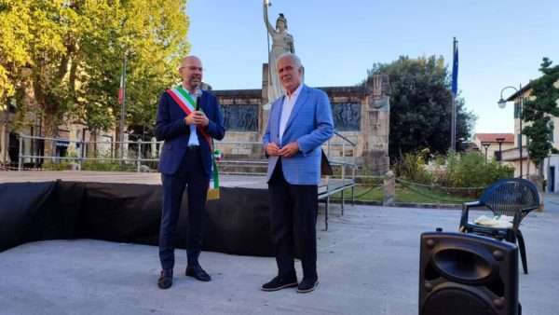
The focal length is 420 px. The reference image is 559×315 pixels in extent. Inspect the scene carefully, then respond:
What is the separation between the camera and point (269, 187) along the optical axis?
3451mm

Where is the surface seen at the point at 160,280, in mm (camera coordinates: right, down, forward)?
(-944, 981, 3326)

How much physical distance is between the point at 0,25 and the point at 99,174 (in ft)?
42.5

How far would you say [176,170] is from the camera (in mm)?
3332

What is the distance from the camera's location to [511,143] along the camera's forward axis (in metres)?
65.4

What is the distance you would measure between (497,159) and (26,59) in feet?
65.6

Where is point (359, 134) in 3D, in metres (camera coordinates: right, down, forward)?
(2.99, -0.86, 15.74)

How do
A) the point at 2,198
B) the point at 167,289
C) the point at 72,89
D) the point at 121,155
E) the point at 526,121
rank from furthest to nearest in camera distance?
the point at 72,89 → the point at 121,155 → the point at 526,121 → the point at 2,198 → the point at 167,289

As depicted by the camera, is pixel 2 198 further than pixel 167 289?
Yes

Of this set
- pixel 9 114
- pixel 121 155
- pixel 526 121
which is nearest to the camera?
pixel 526 121

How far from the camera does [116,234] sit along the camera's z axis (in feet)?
16.9

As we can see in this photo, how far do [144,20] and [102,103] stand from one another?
5.33 m

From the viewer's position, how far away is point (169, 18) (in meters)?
25.2

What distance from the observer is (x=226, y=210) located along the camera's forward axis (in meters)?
4.62

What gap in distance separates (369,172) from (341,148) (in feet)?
4.71

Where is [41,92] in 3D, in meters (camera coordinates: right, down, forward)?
(-12.91, -3.51, 22.70)

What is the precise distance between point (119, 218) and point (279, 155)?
9.11ft

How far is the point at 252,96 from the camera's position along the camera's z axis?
17.0 m

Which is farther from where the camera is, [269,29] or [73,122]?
[73,122]

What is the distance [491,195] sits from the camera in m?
4.48

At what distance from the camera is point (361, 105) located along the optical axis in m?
15.9

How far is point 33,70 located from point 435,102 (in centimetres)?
2447

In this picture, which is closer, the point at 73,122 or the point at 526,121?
the point at 526,121
